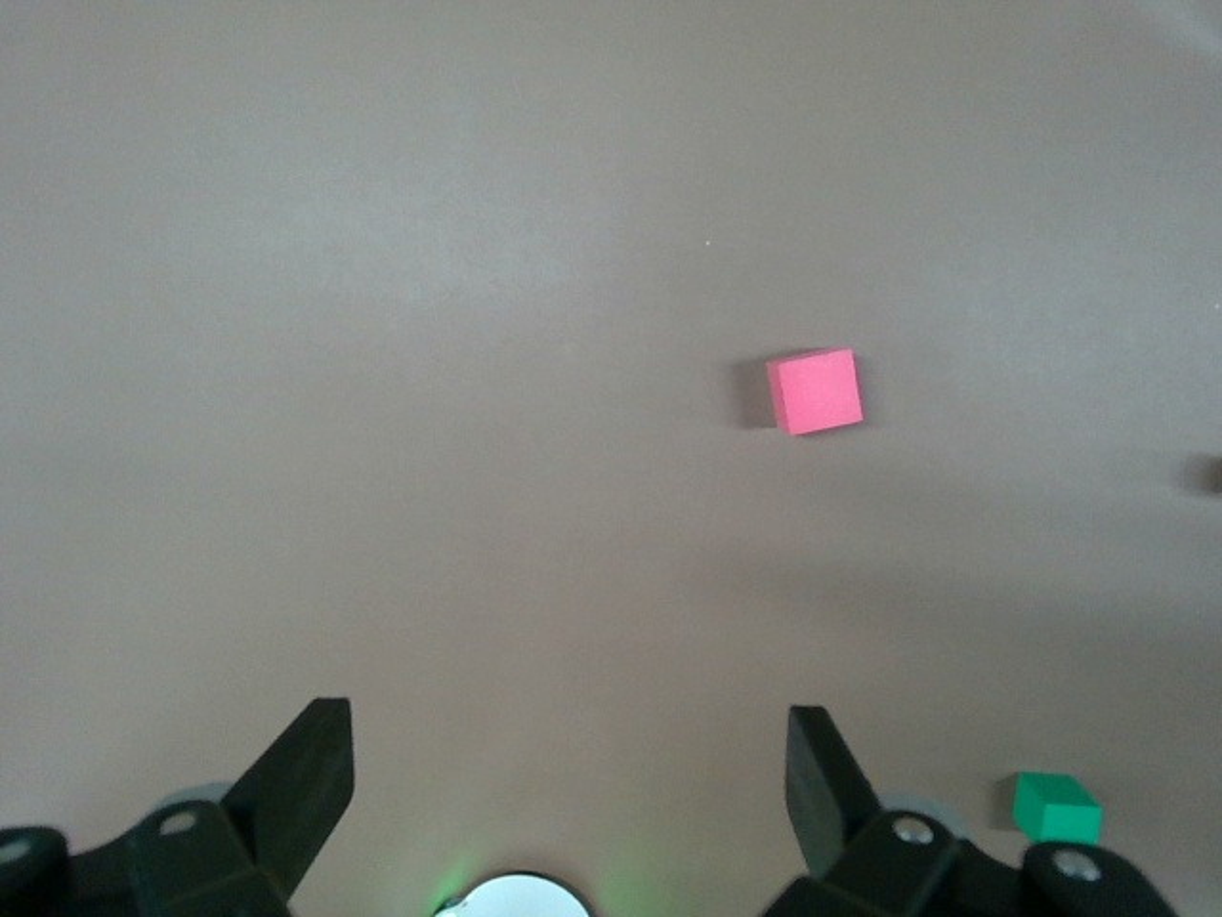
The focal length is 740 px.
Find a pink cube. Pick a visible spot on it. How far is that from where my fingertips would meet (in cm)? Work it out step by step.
Where the fingertips would meet: at (570, 746), depth: about 16.4 cm
Pink cube: at (816, 396), depth: about 59.7 cm
Forward = object depth - fingertip depth = 59.7 - 16.4 = 43.3 cm
Right of the fingertips: about 17.1 cm
Down from the fingertips: about -11.9 cm
Distance = sqrt(forward^2 + right^2 + down^2) = sqrt(43.3^2 + 17.1^2 + (-11.9)^2) = 48.1 cm
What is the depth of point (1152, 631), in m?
0.672
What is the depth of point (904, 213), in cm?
62.3
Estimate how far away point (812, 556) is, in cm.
67.8
